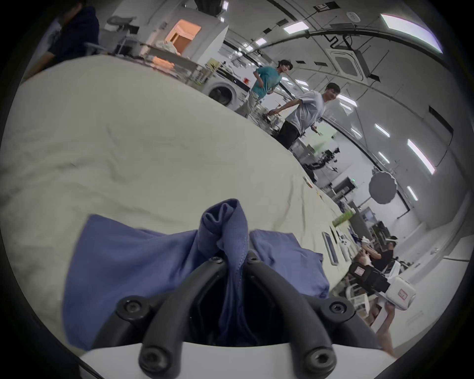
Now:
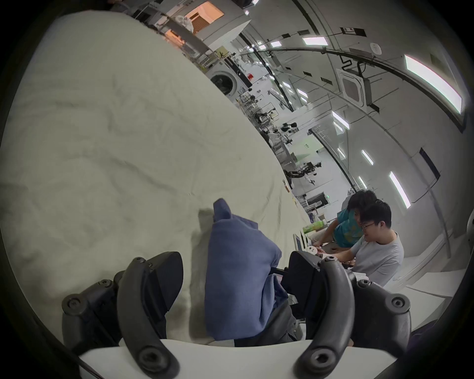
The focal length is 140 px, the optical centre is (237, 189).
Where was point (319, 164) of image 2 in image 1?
[337, 150]
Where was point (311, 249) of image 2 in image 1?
[343, 242]
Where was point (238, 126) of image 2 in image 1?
[245, 135]
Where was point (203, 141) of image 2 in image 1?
[209, 162]
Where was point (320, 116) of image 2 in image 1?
[325, 101]
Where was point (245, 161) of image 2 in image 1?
[259, 169]
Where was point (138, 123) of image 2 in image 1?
[140, 164]
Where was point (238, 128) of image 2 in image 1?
[245, 136]
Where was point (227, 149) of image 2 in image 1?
[236, 163]
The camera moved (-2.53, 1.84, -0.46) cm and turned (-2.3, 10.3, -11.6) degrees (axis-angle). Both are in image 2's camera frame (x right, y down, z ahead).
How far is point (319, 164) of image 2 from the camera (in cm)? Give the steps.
Match in image 1: (337, 150)
Lens distortion: too large to triangulate
Estimated depth ≈ 415.7 cm
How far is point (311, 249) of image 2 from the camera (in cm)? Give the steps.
Match in image 1: (343, 242)
Lens distortion: too large to triangulate
Estimated depth ≈ 69.8 cm
